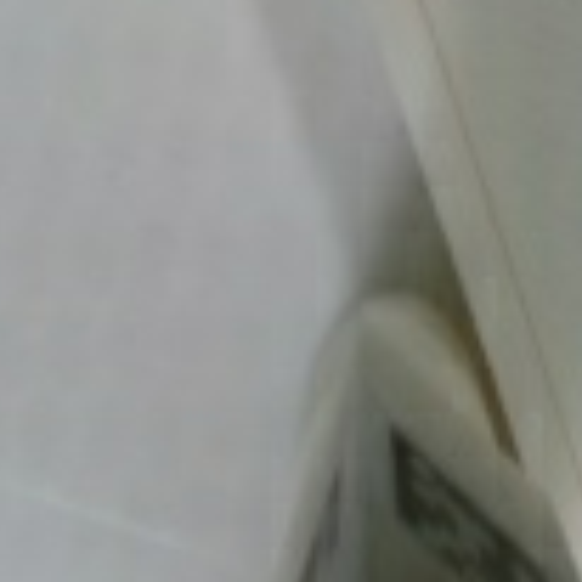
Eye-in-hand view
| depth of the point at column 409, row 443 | 97 millimeters |
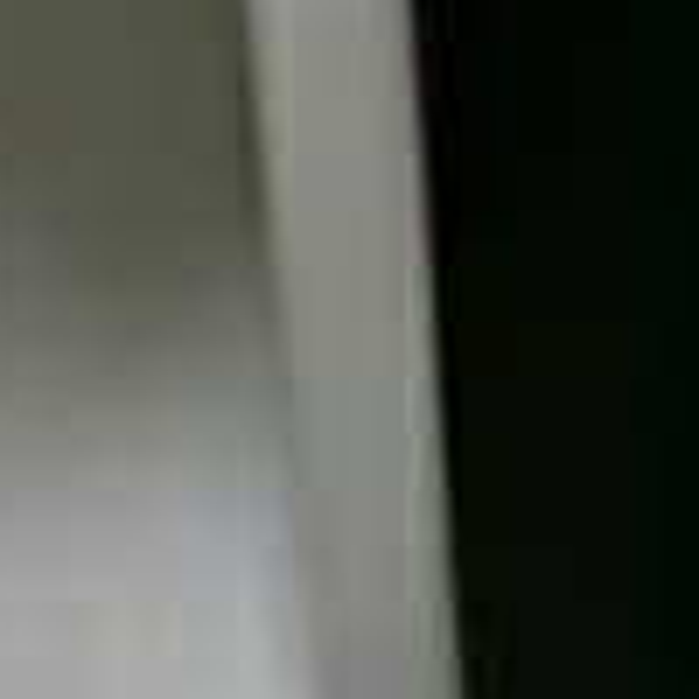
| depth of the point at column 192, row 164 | 80 millimeters |
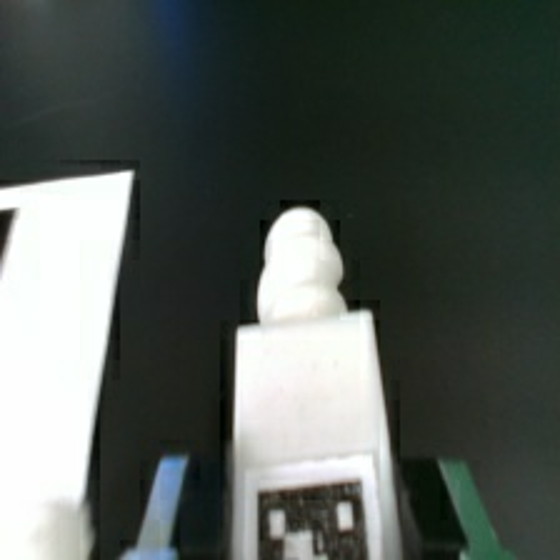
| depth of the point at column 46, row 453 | 127 millimeters |
